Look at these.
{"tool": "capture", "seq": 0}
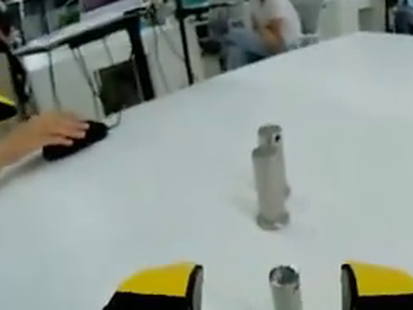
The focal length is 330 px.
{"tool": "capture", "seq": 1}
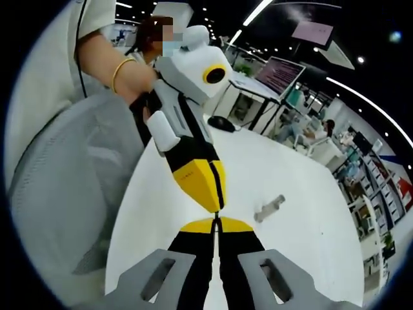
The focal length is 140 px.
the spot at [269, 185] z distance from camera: 0.39 m
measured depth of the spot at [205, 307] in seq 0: 0.19 m
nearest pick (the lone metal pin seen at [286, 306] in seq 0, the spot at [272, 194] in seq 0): the lone metal pin seen at [286, 306] in seq 0
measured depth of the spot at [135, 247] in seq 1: 0.15 m
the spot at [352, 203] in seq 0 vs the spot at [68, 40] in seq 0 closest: the spot at [352, 203] in seq 0
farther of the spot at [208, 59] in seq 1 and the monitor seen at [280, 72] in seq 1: the monitor seen at [280, 72] in seq 1
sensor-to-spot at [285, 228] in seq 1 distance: 0.29 m
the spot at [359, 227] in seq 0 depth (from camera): 0.22 m
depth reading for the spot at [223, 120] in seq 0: 0.46 m
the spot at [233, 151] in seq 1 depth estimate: 0.43 m
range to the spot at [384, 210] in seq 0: 0.23 m
